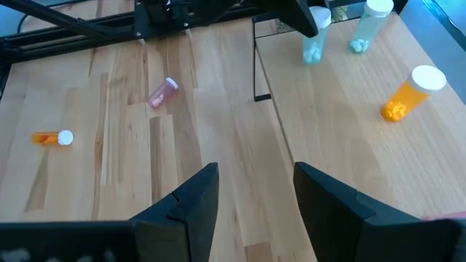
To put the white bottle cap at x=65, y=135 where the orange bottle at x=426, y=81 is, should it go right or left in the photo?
right
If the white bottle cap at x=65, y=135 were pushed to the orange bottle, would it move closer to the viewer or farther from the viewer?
closer
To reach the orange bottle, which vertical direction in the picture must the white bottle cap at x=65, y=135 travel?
up
